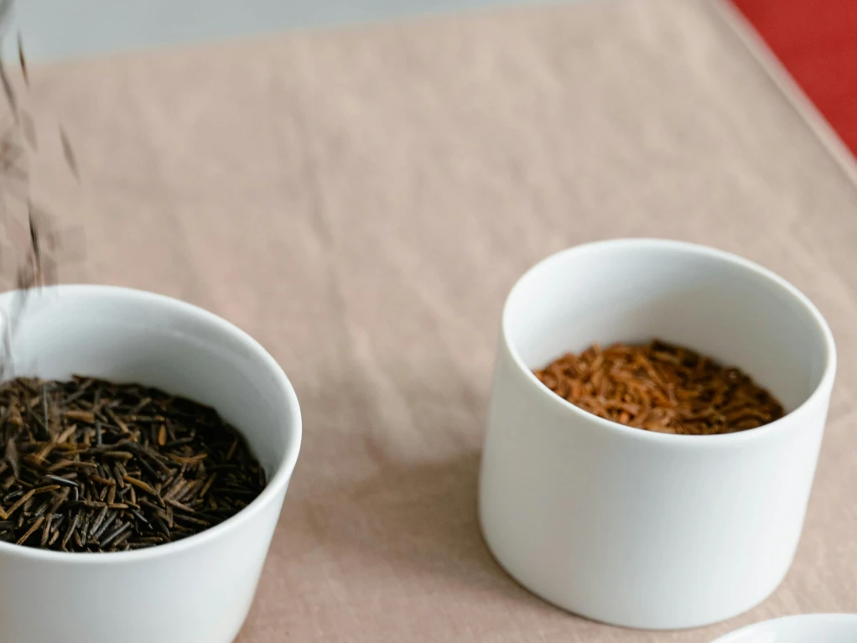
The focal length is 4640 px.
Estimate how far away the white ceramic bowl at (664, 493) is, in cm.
105.5
